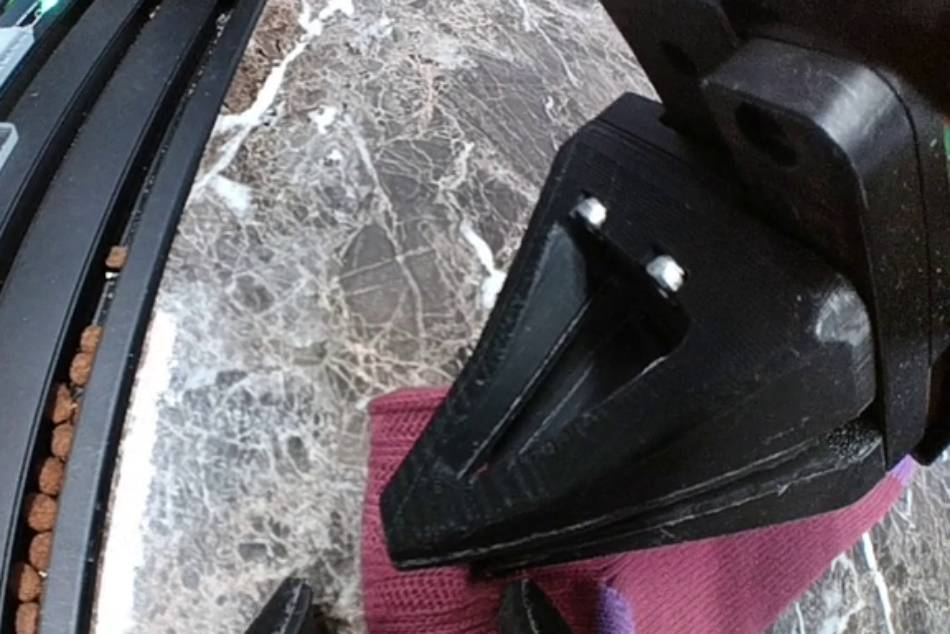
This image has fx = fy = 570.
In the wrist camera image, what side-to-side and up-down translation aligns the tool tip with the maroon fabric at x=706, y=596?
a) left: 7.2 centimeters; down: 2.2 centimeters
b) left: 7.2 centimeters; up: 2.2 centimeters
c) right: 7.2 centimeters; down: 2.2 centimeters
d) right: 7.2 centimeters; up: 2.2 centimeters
c
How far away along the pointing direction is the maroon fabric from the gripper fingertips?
1.0 centimeters.
